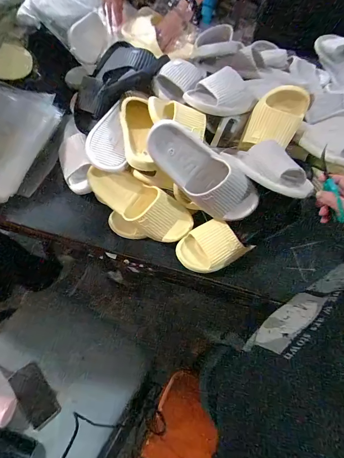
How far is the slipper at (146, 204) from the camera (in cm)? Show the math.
Edges: (88, 169), (184, 235)
Physical size across the view ≈ 26.2 cm
Apparent size = √((184 − 88)² + (235 − 169)²) = 116 px
Focal length ≈ 270 px
Distance = focal length × physical size / apparent size = 270 × 26.2 / 116 = 61.0 cm
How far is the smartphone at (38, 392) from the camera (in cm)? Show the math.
Edges: (18, 369), (49, 421)
Physical size across the view ≈ 17.5 cm
Apparent size = √((49 − 18)² + (421 − 369)²) = 61 px
Distance = focal length × physical size / apparent size = 270 × 17.5 / 61 = 77.5 cm
